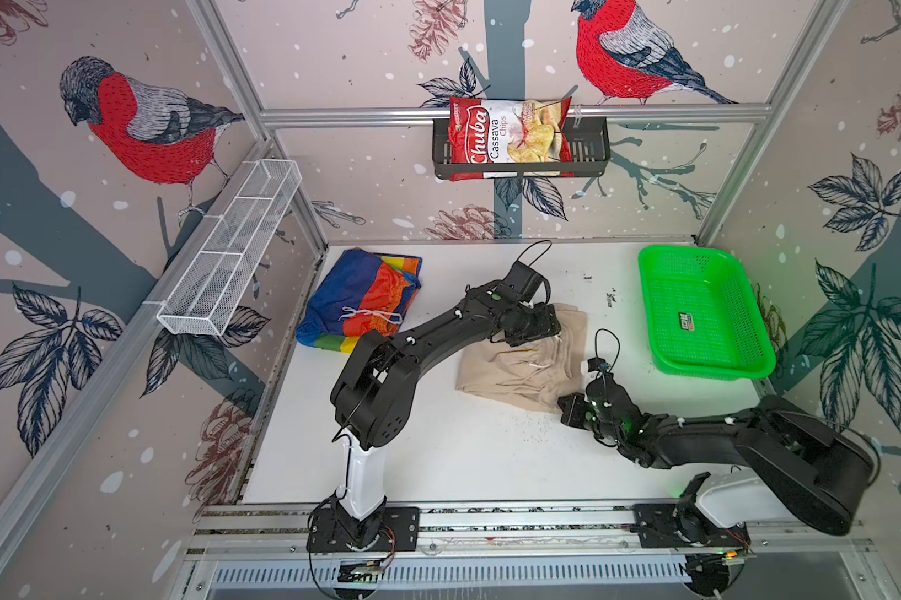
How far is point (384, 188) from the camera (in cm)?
114.3
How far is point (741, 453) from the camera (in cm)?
47.1
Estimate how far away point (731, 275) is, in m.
1.057
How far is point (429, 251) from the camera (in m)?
1.274
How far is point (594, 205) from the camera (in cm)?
121.2
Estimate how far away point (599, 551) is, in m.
0.725
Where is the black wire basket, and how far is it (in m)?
(591, 156), 0.972 m
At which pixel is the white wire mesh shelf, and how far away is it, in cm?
(259, 192), 92.2 cm
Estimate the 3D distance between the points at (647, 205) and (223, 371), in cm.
117.5
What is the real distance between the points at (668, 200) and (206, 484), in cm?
131.9
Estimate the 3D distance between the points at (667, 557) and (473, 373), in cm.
50.0
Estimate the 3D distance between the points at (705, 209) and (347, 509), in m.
1.197
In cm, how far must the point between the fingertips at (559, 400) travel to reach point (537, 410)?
5.7
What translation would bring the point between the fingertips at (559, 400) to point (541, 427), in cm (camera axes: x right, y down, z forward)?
-4.4, 4.7, -3.3
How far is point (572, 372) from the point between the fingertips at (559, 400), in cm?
7.4
